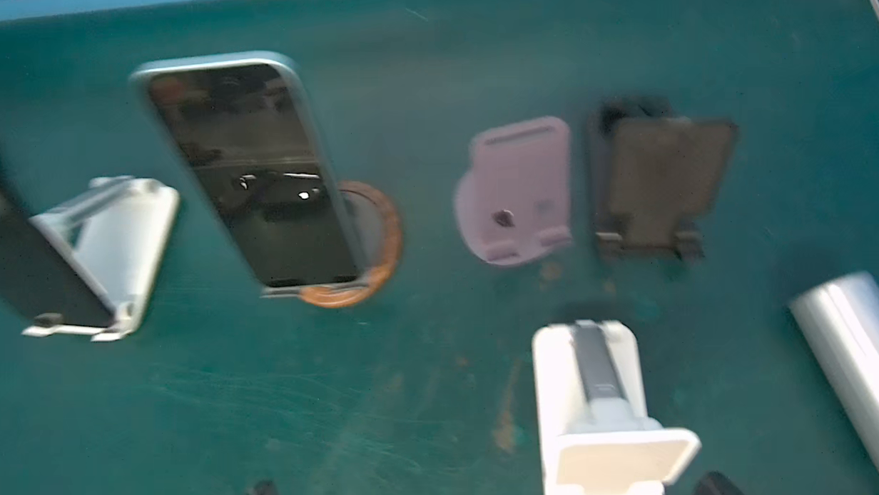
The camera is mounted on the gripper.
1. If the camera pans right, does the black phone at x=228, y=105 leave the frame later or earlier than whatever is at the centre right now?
earlier
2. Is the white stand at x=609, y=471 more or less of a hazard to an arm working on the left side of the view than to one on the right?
less
